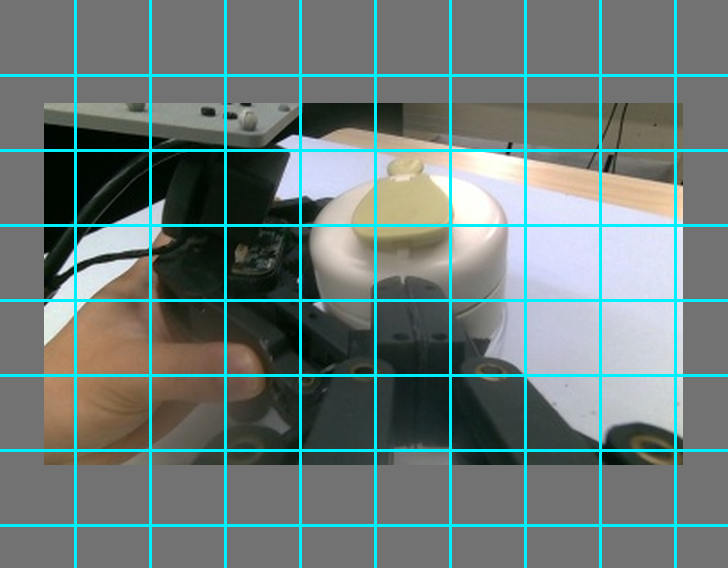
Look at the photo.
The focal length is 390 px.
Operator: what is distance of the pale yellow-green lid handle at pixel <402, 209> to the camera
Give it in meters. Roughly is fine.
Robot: 0.14 m
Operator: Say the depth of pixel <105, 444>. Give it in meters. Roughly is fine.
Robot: 0.15 m
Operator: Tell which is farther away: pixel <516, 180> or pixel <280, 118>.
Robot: pixel <516, 180>
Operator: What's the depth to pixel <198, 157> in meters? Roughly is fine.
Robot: 0.13 m
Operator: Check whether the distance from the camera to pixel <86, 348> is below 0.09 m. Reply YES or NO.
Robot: NO
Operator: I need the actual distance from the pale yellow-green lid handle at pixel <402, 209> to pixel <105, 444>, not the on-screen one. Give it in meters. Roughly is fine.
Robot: 0.15 m
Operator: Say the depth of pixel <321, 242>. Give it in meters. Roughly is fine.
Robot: 0.15 m
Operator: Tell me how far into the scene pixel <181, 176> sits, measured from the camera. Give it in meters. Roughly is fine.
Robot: 0.13 m
